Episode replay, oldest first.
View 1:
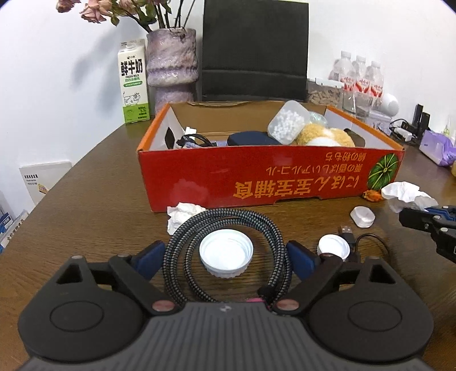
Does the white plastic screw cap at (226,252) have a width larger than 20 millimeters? Yes
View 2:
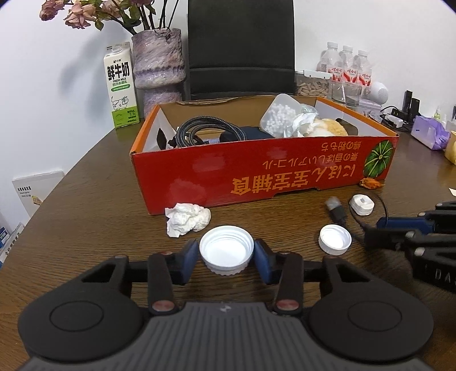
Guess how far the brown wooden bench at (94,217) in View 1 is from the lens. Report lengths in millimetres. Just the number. 209
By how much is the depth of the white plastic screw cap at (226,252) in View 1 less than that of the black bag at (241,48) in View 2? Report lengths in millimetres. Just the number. 267
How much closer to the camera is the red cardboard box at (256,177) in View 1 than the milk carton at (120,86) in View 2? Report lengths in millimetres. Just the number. 250
